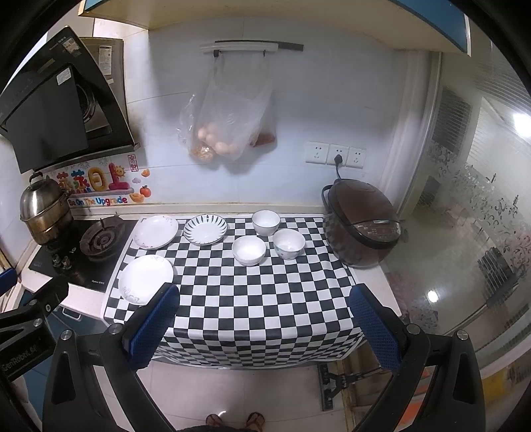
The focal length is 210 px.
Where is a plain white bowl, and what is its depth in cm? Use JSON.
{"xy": [266, 221], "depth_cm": 84.2}
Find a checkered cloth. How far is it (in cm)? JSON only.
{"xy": [277, 312], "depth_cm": 58.9}
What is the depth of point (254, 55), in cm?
51.8
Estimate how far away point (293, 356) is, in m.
0.655
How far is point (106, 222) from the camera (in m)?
0.775
